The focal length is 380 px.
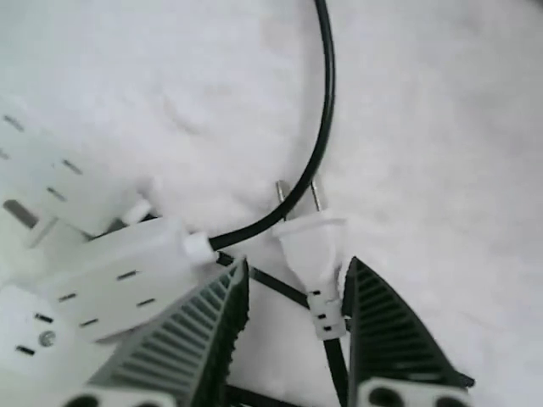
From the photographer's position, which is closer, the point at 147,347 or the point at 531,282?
the point at 147,347

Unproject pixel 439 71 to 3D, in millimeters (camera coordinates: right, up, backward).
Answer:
(52, 38, -114)

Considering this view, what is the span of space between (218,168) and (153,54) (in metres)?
0.04

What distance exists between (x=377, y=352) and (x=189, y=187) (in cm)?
8.2

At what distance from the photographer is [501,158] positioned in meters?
0.12

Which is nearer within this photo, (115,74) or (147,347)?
(147,347)

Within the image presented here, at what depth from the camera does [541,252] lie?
0.13 meters

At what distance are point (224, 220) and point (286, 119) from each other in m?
0.04

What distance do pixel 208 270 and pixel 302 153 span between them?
0.06 m

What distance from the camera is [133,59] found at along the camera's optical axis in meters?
0.13

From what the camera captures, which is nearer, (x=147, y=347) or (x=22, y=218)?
(x=147, y=347)

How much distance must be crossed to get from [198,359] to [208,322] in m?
0.01

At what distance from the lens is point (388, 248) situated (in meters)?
0.13

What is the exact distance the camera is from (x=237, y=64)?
4.81 inches

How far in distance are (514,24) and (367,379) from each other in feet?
0.34

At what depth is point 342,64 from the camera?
11.7 cm

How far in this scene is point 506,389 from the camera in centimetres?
14.5

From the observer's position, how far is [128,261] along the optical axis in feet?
0.40

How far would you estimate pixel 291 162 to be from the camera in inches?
5.07

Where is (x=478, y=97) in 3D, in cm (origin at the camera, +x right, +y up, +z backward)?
(6.4, 3.1, -11.5)

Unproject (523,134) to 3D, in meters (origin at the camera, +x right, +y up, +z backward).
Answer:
(0.079, 0.020, -0.117)
